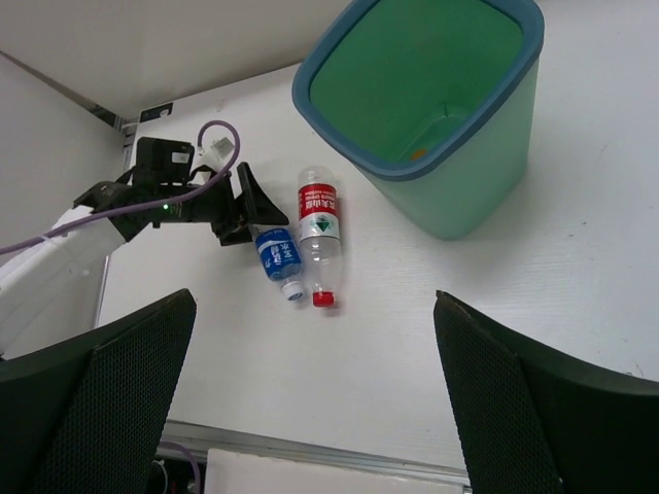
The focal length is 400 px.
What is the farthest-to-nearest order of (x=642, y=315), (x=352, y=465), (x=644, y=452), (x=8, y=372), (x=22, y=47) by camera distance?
(x=22, y=47), (x=352, y=465), (x=642, y=315), (x=8, y=372), (x=644, y=452)

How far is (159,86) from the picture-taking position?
3.017 ft

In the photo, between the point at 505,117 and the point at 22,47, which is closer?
the point at 505,117

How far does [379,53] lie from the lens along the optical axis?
0.475m

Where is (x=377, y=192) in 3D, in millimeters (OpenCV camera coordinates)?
(77, -98, 657)

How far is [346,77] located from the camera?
1.548ft

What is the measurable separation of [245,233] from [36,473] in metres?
0.630

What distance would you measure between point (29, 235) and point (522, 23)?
950 mm

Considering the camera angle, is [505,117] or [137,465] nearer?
[137,465]

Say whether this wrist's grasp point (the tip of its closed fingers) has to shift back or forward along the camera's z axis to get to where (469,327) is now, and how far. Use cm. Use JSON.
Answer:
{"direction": "back", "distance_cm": 4.0}

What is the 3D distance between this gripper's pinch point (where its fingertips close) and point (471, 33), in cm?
40.9

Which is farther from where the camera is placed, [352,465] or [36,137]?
[36,137]

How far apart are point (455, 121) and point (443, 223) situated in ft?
0.677

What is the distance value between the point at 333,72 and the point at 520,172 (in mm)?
284

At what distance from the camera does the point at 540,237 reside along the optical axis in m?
0.535

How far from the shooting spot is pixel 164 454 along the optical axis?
0.702 m

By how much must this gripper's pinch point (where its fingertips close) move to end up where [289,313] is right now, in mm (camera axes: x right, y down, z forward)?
(-60, 84, 523)

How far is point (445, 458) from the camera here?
0.517 metres

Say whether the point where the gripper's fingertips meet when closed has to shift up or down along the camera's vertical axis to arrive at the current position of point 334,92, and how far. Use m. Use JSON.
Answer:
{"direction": "up", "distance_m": 0.204}

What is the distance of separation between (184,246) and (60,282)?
352 mm

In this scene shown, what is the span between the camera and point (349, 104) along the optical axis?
1.620 feet

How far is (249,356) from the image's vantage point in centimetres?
68.5

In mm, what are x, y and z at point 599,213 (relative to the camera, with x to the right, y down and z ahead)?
(346, -51, 511)

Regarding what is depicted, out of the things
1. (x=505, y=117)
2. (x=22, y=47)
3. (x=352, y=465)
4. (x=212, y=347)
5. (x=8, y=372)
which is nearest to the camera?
(x=8, y=372)

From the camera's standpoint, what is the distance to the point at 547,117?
0.570 m

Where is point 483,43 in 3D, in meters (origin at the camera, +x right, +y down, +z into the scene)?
(0.164, -0.224, 0.427)

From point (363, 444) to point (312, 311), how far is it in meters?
0.211
